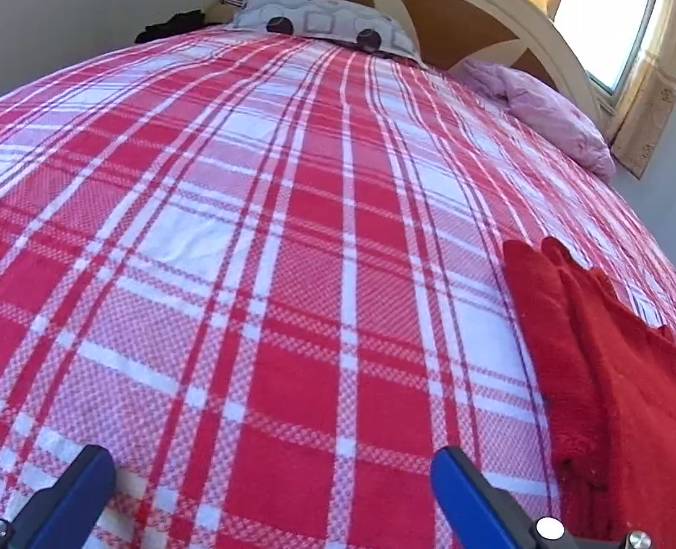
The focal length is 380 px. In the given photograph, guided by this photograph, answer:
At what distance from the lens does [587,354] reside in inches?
6.70

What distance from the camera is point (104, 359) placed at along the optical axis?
114 mm

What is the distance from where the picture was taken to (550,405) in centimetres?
17.1

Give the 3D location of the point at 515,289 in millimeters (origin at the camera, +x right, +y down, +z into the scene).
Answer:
(113, 5, 224)

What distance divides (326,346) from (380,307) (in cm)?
4.1

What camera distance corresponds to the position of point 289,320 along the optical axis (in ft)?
0.520

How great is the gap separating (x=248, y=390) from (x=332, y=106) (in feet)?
1.202

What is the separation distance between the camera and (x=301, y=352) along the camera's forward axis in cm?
14.8

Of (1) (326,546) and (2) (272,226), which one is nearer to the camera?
(1) (326,546)

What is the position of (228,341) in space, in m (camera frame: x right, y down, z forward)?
(-0.042, 0.026, 0.140)

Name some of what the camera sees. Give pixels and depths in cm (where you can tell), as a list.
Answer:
- patterned pillow [319, 23]: 93.2 cm
- garment [647, 412]
- pink pillow [541, 110]: 100.3 cm

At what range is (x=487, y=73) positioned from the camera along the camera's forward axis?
1133 mm

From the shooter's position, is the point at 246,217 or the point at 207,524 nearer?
the point at 207,524

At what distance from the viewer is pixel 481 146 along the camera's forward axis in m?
0.550

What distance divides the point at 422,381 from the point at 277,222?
113 mm

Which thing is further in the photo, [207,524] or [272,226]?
[272,226]

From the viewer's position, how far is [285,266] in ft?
0.599

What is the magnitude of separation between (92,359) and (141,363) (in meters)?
0.019
